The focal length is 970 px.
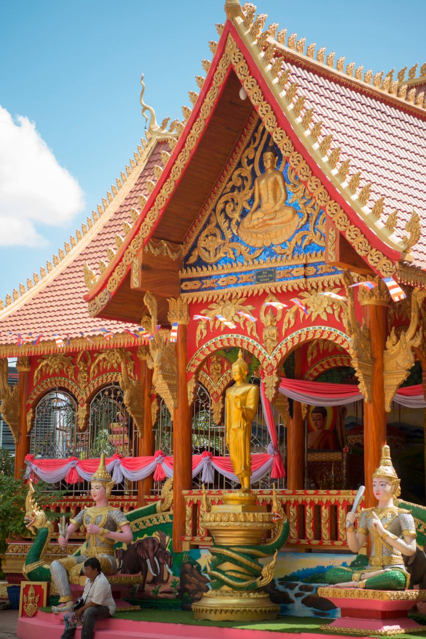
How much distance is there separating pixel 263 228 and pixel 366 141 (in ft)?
5.60

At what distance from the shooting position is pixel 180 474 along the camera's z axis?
11125 mm

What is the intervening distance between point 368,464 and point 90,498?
573 cm

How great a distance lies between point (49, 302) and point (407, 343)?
7136 mm

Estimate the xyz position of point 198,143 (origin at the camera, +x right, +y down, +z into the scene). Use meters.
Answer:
(-0.16, -1.93, 10.62)

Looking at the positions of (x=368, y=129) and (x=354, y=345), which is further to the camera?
(x=368, y=129)

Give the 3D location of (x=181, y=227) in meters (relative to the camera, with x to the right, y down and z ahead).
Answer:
(-0.37, -1.08, 11.41)

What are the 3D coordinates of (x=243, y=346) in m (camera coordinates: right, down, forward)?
(0.34, 0.30, 10.87)

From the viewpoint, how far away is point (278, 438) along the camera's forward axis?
13039mm

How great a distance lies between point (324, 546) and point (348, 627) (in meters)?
1.62

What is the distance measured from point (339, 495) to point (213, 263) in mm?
3082

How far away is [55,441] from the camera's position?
48.6 ft

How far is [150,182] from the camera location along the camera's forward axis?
1094cm

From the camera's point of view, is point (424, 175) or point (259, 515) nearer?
point (259, 515)

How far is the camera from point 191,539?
35.6 ft

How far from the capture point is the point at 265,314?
421 inches

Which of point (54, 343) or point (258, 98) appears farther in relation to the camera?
point (54, 343)

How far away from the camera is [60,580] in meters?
10.4

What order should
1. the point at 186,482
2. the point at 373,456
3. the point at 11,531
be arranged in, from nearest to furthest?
1. the point at 373,456
2. the point at 186,482
3. the point at 11,531

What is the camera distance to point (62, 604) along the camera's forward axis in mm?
10422

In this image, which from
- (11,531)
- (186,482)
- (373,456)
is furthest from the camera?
(11,531)

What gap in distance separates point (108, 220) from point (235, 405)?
6.85m

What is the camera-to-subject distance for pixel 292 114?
32.3ft
